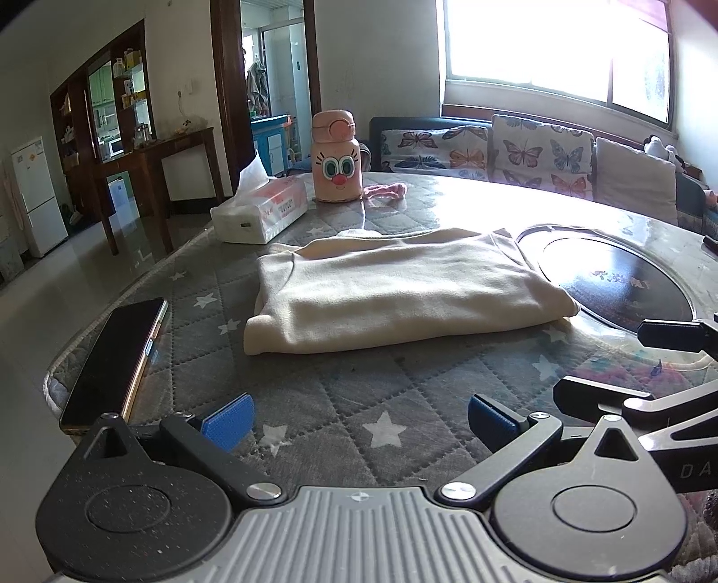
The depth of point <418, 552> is 4.4 cm.
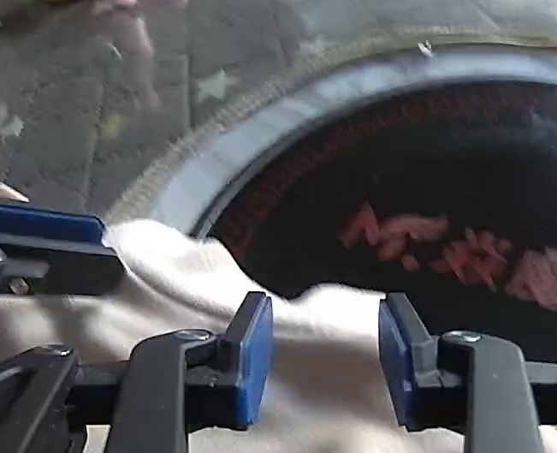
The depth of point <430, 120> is 27.8 cm.
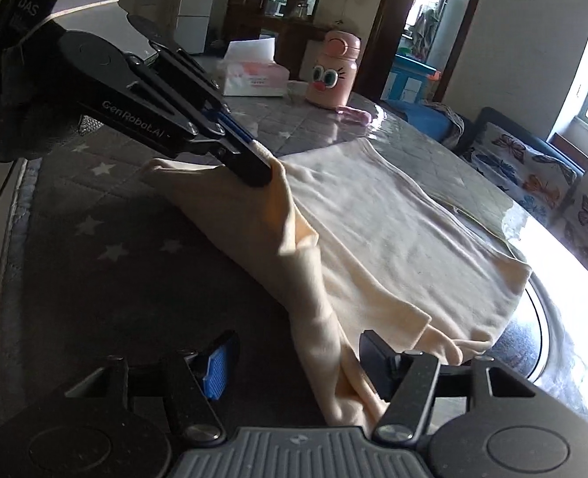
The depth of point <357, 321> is 20.3 cm.
